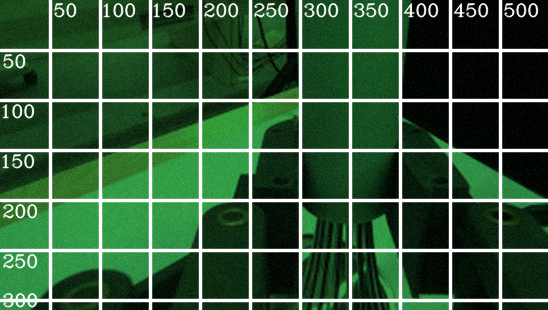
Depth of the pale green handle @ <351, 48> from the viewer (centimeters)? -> roughly 7.7 cm
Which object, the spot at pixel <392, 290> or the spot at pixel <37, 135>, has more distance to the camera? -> the spot at pixel <37, 135>
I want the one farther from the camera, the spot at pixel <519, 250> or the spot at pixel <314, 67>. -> the spot at pixel <314, 67>
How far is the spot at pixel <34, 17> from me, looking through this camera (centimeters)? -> roughly 126.8 cm
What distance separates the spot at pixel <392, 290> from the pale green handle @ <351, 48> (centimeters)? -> roughly 35.0 cm
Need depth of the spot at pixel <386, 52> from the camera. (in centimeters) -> roughly 7.8 cm
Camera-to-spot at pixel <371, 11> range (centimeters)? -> roughly 7.3 cm
